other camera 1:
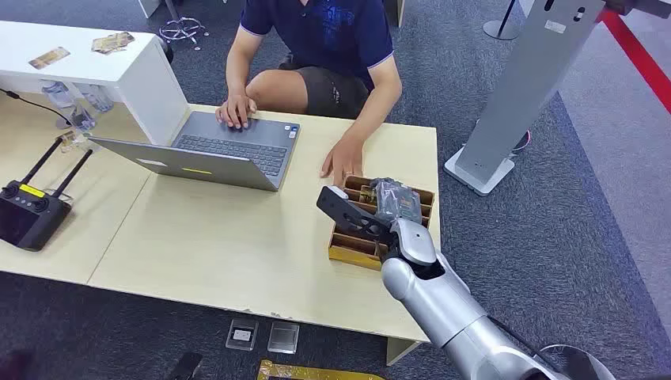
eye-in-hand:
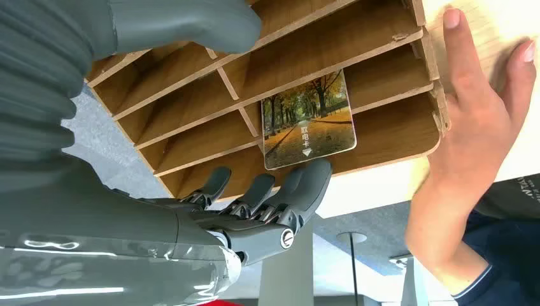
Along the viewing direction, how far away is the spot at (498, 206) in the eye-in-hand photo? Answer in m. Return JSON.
{"answer_m": 0.510}
